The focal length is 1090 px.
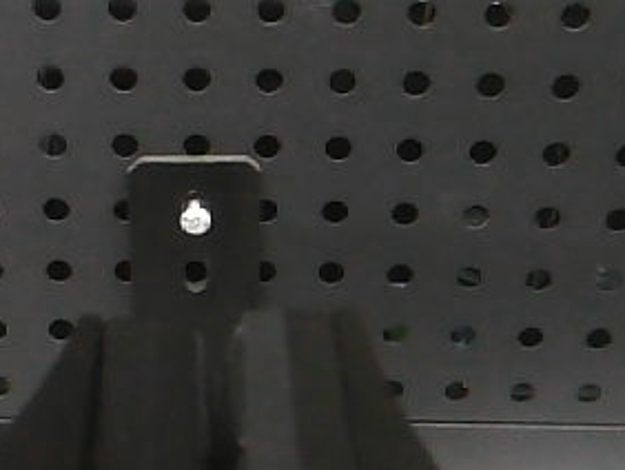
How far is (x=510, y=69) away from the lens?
236 mm

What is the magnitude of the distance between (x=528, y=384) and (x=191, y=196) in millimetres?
98

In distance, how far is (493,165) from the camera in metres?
0.25

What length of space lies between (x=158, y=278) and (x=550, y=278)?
0.09 metres

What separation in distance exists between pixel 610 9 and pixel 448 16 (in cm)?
3.3

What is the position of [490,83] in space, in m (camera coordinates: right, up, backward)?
(0.039, 0.033, -0.240)

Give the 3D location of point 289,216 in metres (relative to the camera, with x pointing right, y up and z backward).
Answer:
(-0.005, 0.004, -0.250)

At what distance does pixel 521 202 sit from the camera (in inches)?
9.90

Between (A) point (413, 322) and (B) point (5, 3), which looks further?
(A) point (413, 322)

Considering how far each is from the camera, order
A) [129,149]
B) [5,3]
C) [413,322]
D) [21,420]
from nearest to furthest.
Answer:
[21,420] < [5,3] < [129,149] < [413,322]

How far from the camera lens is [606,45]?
0.23 metres

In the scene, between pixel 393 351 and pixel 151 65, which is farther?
pixel 393 351

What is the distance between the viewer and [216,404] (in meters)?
0.10

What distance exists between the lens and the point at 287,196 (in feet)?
0.81

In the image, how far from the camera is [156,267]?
0.25 meters

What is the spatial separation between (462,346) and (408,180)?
0.05m

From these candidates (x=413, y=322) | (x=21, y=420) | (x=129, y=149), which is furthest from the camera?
(x=413, y=322)

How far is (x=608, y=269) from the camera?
0.856 feet

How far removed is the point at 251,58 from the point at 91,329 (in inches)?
5.33

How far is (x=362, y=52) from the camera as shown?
0.23 metres

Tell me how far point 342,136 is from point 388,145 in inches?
0.42

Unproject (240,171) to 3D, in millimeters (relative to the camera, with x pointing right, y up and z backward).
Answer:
(-16, 14, -242)
